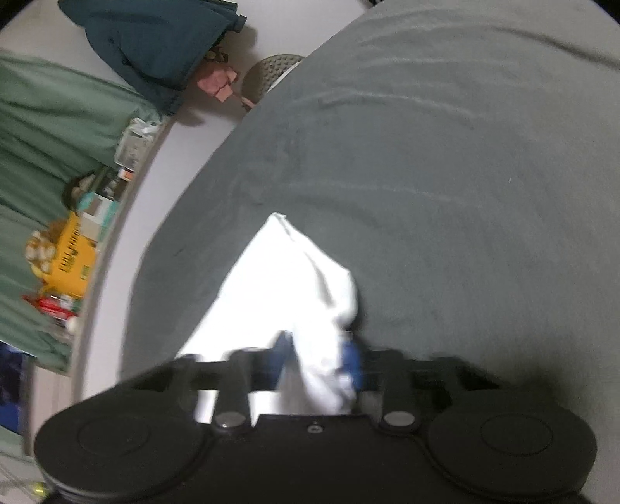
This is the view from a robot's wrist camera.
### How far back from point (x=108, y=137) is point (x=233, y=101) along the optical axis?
0.36 m behind.

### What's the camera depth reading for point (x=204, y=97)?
Maybe 1.30 m.

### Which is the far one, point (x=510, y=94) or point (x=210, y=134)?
It's point (x=210, y=134).

